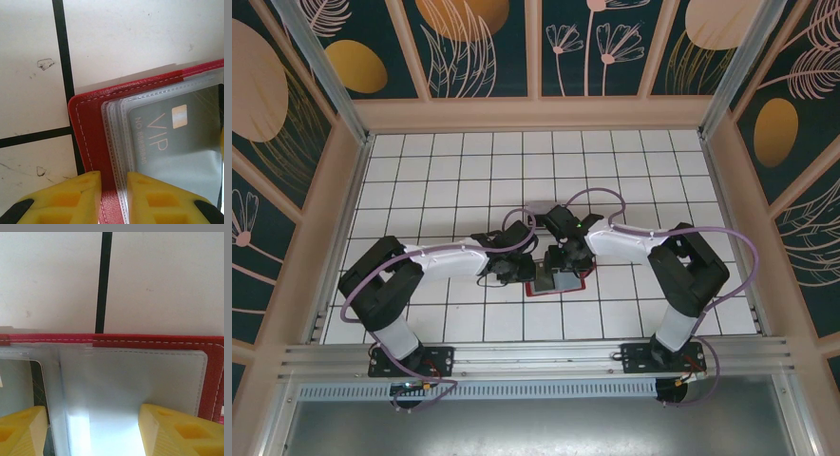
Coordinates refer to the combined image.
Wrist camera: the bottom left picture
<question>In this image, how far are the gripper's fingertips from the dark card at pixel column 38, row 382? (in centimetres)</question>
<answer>I estimate 3.2 centimetres.</answer>
